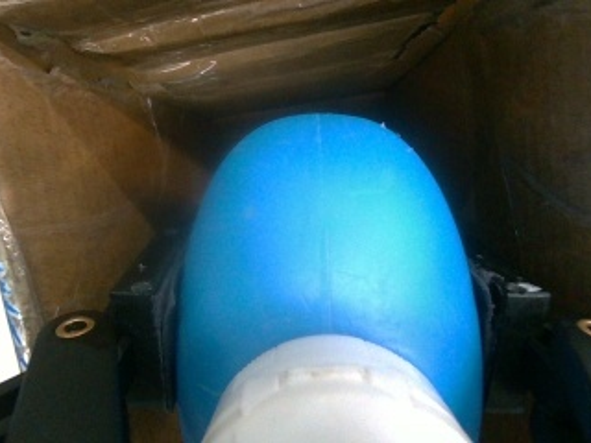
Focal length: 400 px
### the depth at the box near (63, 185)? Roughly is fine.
0.08 meters

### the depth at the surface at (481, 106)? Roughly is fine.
0.10 meters

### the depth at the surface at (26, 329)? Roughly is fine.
0.06 meters

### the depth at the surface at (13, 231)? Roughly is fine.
0.06 meters

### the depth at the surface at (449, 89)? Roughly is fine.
0.12 meters

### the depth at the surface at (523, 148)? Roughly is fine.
0.09 meters

